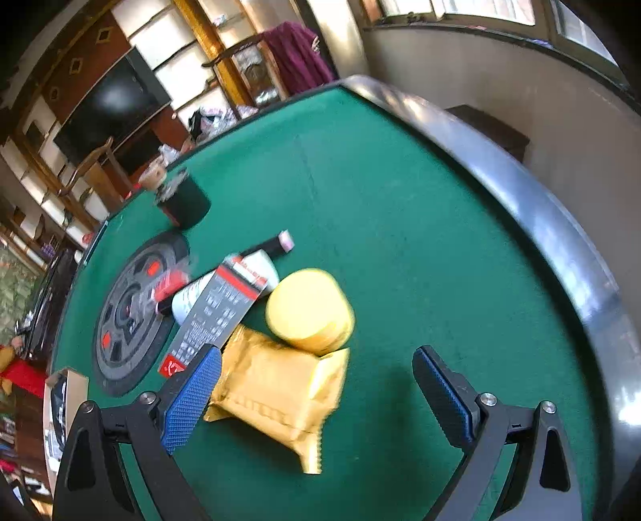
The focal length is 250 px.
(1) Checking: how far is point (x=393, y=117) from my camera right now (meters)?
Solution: ~0.274 meters.
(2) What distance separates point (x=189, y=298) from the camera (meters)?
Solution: ~0.160 meters.
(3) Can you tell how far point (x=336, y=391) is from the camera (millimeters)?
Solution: ~111 millimeters.
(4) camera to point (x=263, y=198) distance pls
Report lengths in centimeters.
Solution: ~25.4 centimeters.
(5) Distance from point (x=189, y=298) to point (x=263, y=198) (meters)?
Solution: ~0.142 meters.
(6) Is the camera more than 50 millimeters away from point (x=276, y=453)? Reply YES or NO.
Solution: YES.
